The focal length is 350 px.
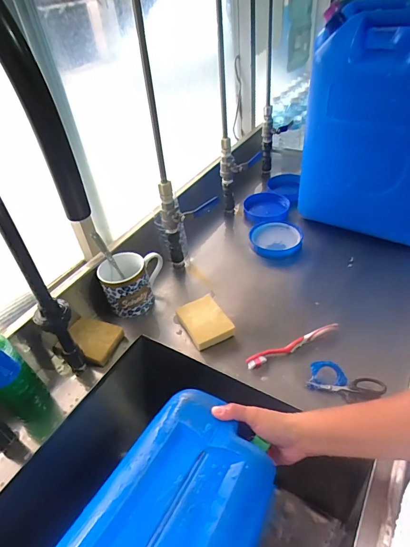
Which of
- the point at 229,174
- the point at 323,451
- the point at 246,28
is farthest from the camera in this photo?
the point at 246,28

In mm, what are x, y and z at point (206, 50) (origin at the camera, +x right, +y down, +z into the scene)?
(5, -634, 1008)

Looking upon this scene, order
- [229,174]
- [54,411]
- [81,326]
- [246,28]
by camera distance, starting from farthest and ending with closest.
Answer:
[246,28] → [229,174] → [81,326] → [54,411]

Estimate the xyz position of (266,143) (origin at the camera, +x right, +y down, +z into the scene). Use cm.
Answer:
(18.2, -38.6, 105.6)

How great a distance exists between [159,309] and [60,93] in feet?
1.51

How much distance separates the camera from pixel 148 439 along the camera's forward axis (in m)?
0.45

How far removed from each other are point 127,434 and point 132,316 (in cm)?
30.5

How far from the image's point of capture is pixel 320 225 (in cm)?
86.0

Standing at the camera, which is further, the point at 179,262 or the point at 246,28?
the point at 246,28

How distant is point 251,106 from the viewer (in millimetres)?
1196

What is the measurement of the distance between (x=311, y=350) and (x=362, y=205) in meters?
0.38

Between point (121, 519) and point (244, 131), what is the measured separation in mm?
1152

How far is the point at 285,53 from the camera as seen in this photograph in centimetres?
129.3

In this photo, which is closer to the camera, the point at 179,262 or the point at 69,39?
the point at 69,39

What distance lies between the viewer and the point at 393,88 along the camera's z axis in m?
0.63

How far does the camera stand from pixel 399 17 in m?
0.67

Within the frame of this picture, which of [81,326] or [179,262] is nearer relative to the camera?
[81,326]

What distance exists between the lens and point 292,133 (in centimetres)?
120.9

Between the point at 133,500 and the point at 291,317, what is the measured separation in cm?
41.6

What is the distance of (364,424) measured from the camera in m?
0.42

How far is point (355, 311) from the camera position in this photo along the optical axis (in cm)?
69.3

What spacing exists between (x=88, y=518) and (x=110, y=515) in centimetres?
2.4

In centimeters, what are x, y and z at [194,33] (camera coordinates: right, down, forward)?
(-3.1, -70.3, 103.8)
